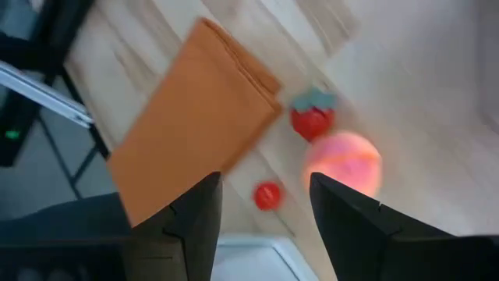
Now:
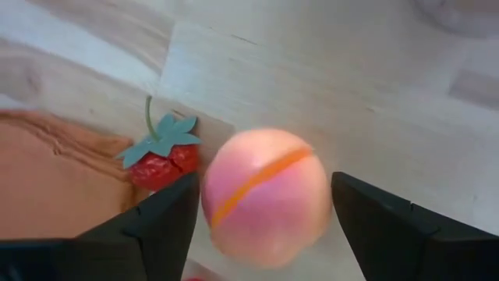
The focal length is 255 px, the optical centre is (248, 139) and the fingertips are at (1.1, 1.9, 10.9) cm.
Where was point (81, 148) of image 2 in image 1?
[251, 72]
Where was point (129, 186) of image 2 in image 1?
[272, 112]
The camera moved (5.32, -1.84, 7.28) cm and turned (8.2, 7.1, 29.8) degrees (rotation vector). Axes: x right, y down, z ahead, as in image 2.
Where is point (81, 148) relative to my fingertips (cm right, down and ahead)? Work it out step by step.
Same point in image 1: (251, 72)
Lens distortion: small
Corrected for the turn = (251, 72) rotated by (-8.2, -7.1, -29.8) degrees = (197, 123)
Disparity in x = 197 − 81 = 116 px
Pixels from centre = 197 − 248 = -51 px
Depth = (focal length × move right − pixels from centre × move ahead) ÷ disparity = (255 × 5.32 − (-51) × 7.28) ÷ 116 = (1356.6 − (-371.28)) ÷ 116 = 1727.88 ÷ 116 = 14.9 cm
Right of the camera = (x − centre x) × depth ÷ focal length = (81 − 248) × 14.9 ÷ 255 = -9.8 cm
Down from the camera = (y − centre y) × depth ÷ focal length = (148 − 139) × 14.9 ÷ 255 = 0.5 cm
From the fingertips = (right, down, depth) − fingertips = (-9.8, 0.5, 14.9) − (1.1, 1.9, 10.9) = (-10.9, -1.4, 4.0) cm
Between the fingers? no
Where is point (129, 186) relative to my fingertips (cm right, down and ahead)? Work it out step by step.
Same point in image 1: (272, 112)
Lens distortion: small
Corrected for the turn = (272, 112) rotated by (-8.2, -7.1, -29.8) degrees = (234, 147)
Disparity in x = 234 − 129 = 105 px
Pixels from centre = 234 − 248 = -14 px
Depth = (focal length × move right − pixels from centre × move ahead) ÷ disparity = (255 × 5.32 − (-14) × 7.28) ÷ 105 = (1356.6 − (-101.92)) ÷ 105 = 1458.52 ÷ 105 = 13.9 cm
Right of the camera = (x − centre x) × depth ÷ focal length = (129 − 248) × 13.9 ÷ 255 = -6.5 cm
Down from the camera = (y − centre y) × depth ÷ focal length = (186 − 139) × 13.9 ÷ 255 = 2.6 cm
From the fingertips = (right, down, depth) − fingertips = (-6.5, 2.6, 13.9) − (1.1, 1.9, 10.9) = (-7.6, 0.7, 3.0) cm
Between the fingers? no
